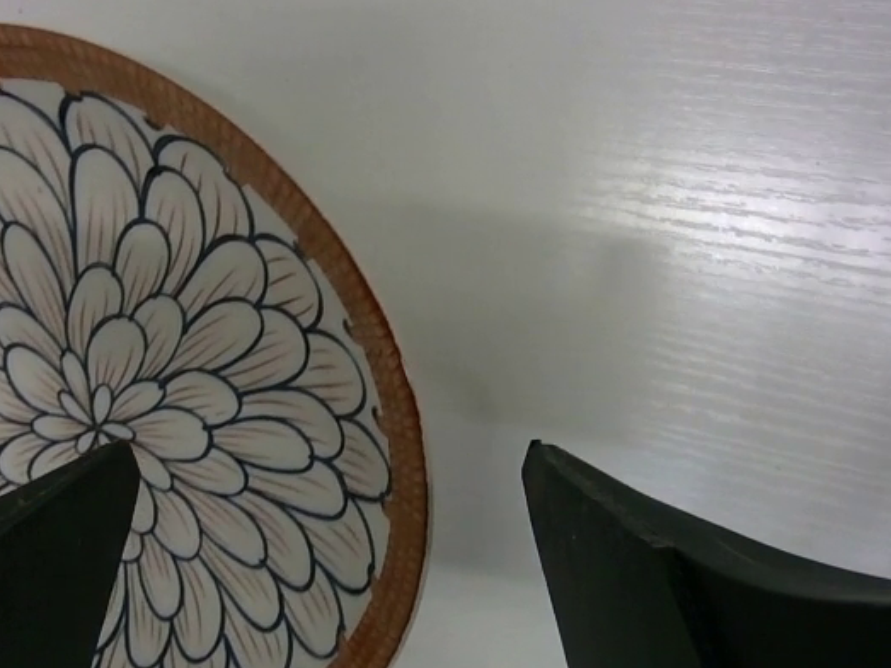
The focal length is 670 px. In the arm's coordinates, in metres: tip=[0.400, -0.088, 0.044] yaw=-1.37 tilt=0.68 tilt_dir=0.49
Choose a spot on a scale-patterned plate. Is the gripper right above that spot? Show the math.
Scale-patterned plate: pixel (62, 263)
Where the gripper would land: (343, 436)
Offset right in the image: about -0.080 m
Offset up in the image: about 0.042 m
Image right, in the arm's axes = (cos(yaw), sin(yaw)) = (cos(-1.37), sin(-1.37)) = (0.199, -0.980)
Image up, in the arm's axes = (-sin(yaw), cos(yaw)) = (0.980, 0.199)
Move = offset right * image right + offset up * image up = -0.080 * (0.199, -0.980) + 0.042 * (0.980, 0.199) = (0.025, 0.087) m
Goal = tip + move = (0.400, -0.088) + (0.025, 0.087) = (0.425, -0.001) m
Distance to move = sqrt(0.025^2 + 0.087^2) = 0.091 m
Lined up (within 0.02 m)? 0.091 >= 0.02, so no
